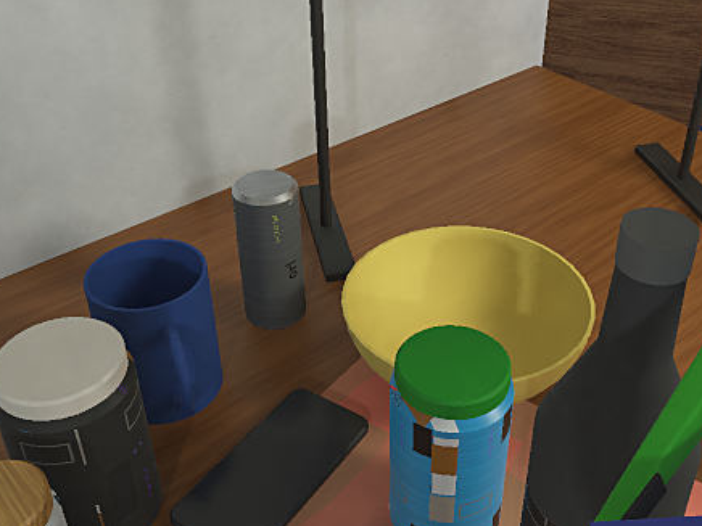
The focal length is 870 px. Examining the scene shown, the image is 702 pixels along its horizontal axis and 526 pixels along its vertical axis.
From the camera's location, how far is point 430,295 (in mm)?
756

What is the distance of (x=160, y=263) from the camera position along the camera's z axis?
0.69 m

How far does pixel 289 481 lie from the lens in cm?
61.1

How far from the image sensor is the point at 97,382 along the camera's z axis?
506 millimetres

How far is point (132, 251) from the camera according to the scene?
2.213 feet

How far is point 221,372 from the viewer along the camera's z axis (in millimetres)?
702

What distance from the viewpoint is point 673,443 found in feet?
0.87

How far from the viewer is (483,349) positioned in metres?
0.52

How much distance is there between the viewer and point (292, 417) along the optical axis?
65.9cm
